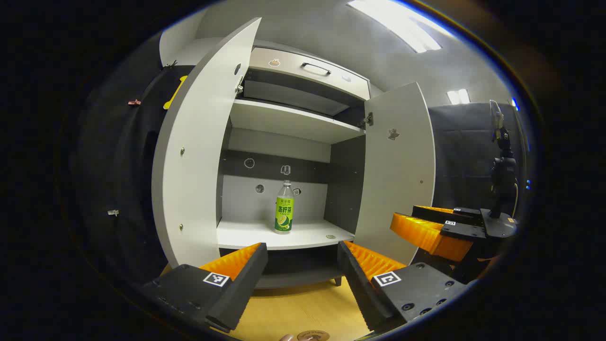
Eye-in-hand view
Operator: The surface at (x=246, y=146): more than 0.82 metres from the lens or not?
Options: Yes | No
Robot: No
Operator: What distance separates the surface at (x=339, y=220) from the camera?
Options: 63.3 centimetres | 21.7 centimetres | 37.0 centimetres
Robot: 63.3 centimetres
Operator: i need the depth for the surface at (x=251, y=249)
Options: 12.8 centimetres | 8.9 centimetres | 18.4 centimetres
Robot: 12.8 centimetres
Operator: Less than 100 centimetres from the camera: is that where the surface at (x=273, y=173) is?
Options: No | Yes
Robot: Yes
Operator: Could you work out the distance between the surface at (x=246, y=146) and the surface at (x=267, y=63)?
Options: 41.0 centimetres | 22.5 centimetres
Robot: 41.0 centimetres
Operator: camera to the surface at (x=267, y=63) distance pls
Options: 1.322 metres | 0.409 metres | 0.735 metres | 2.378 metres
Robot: 0.409 metres
